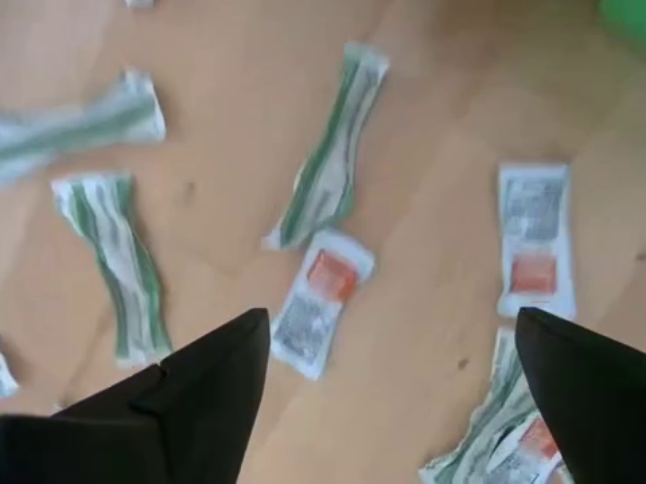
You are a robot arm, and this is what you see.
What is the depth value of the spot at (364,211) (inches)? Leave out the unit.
7.0
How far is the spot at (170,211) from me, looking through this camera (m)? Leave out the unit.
0.189
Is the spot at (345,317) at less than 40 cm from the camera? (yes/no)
yes
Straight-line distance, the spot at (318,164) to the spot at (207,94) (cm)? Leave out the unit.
5.3
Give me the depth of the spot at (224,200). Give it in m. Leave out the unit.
0.185
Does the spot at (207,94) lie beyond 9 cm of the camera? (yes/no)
yes
